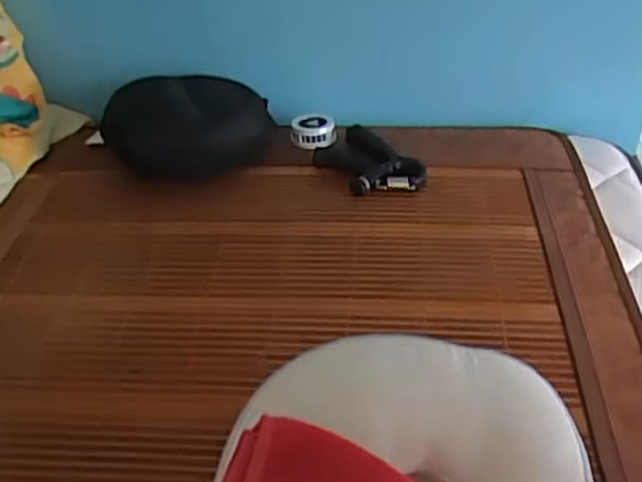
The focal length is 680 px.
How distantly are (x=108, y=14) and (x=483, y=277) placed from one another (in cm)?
54.8

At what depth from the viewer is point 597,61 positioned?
2.921 feet

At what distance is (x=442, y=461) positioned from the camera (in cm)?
45.5

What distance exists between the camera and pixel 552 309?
2.200 feet

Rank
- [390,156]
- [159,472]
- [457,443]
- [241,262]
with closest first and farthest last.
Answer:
[457,443] → [159,472] → [241,262] → [390,156]

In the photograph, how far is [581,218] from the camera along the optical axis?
773 mm

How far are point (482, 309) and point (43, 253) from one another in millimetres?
501

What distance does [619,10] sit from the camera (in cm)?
82.7

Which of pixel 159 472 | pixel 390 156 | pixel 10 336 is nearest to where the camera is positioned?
pixel 159 472

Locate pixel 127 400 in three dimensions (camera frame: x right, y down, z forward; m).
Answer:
(-0.176, 0.145, 0.622)

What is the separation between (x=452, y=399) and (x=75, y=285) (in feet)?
1.470

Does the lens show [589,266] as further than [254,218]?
No

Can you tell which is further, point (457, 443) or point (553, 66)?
point (553, 66)

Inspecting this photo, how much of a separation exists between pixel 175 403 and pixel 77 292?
0.194 m

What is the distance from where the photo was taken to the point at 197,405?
2.013 feet

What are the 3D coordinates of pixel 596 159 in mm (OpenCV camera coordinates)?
(368, -109, 914)

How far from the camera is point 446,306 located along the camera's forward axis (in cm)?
68.0

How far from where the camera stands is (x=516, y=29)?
81.5 centimetres

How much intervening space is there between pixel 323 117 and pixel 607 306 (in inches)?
18.23

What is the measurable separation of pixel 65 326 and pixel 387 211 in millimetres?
377

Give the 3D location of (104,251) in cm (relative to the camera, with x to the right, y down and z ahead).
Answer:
(-24.9, 1.3, 78.5)

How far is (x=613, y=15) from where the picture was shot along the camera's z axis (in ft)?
2.731

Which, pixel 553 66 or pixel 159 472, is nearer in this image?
pixel 159 472
